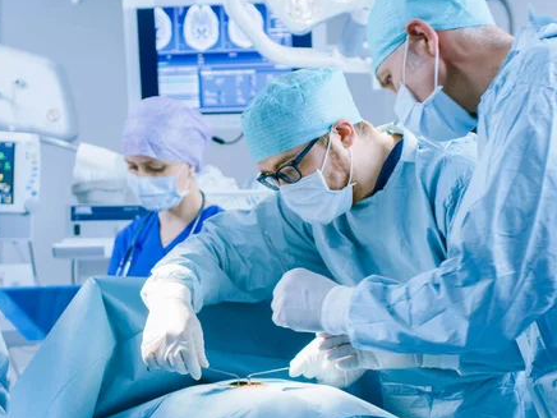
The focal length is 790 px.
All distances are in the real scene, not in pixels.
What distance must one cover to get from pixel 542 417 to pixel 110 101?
3529mm

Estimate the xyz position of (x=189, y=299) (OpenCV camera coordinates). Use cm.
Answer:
(-17, 17, 147)

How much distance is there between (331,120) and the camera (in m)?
1.62

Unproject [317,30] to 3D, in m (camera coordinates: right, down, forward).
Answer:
(0.15, -0.70, 3.08)

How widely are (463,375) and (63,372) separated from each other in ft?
2.26

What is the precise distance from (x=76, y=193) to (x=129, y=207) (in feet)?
0.80

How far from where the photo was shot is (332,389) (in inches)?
52.8

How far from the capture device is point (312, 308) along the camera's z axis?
1.28m

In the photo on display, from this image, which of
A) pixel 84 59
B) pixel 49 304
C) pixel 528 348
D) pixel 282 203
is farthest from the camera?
pixel 84 59

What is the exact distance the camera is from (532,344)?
3.87 feet

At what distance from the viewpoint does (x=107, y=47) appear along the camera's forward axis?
434 cm

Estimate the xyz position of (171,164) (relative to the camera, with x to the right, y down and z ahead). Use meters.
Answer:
(-0.34, -0.14, 2.47)

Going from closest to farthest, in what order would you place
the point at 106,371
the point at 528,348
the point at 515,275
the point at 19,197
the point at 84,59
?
the point at 515,275 < the point at 528,348 < the point at 106,371 < the point at 19,197 < the point at 84,59

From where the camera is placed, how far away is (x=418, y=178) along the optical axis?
1.51 m

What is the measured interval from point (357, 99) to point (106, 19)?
145 cm

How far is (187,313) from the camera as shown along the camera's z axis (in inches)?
55.8

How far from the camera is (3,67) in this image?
3.11 metres

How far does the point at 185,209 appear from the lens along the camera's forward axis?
2.45 metres

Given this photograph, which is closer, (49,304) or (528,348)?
(528,348)

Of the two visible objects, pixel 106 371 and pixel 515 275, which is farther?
pixel 106 371

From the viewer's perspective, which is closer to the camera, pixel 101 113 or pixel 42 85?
pixel 42 85

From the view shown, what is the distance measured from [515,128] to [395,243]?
0.53 meters

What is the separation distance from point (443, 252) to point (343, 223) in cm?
26
